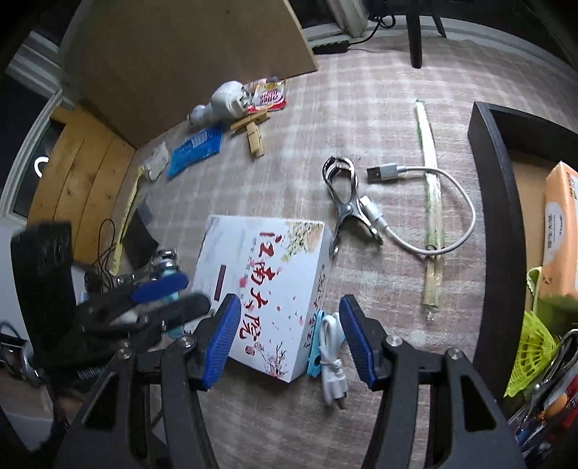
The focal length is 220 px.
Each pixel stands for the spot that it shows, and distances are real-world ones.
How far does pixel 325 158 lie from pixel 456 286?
0.169m

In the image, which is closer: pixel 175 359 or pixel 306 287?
pixel 175 359

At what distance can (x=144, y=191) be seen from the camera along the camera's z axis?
381 millimetres

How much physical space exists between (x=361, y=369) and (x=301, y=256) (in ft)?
0.308

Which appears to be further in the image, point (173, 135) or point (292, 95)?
point (173, 135)

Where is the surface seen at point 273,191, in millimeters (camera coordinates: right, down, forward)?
(-17, -51, 229)

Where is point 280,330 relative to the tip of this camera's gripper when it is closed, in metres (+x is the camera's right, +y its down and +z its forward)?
(-0.007, 0.027, 0.019)

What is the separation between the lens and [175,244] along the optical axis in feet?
0.924

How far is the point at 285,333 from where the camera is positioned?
146 millimetres

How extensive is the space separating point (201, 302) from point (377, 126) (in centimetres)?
23.0

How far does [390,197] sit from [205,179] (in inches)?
9.38

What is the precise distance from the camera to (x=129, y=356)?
61mm

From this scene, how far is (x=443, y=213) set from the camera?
0.150 metres

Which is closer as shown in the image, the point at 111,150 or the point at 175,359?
the point at 175,359

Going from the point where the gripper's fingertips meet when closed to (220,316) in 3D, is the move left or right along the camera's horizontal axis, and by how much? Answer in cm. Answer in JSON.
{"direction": "left", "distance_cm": 3.3}

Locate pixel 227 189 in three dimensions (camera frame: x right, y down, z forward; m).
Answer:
(-0.076, -0.062, 0.261)

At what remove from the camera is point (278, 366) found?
141 mm

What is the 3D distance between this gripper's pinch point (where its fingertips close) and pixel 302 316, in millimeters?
24

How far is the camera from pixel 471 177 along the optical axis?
142 mm

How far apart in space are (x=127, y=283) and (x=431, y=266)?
278 millimetres

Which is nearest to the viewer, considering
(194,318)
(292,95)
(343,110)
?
(194,318)

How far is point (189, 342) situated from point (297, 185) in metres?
0.178

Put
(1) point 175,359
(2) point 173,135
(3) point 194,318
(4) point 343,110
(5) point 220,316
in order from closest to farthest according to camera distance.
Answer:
(1) point 175,359
(5) point 220,316
(3) point 194,318
(4) point 343,110
(2) point 173,135

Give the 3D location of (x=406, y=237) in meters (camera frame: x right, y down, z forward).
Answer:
(0.093, -0.003, 0.160)

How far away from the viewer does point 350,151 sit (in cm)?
20.2

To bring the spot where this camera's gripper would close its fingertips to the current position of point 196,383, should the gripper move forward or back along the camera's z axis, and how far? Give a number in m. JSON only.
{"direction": "back", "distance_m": 0.068}

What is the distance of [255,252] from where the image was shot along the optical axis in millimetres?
174
